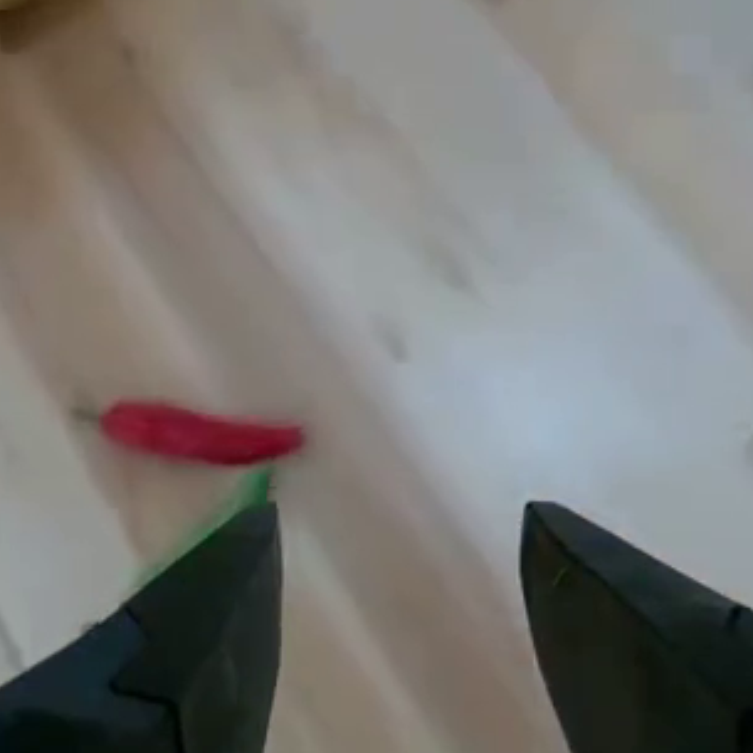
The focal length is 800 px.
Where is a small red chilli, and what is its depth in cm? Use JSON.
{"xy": [171, 433], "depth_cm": 23.2}
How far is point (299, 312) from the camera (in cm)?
23.6
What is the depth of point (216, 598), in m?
0.076
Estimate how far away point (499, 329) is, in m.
0.226
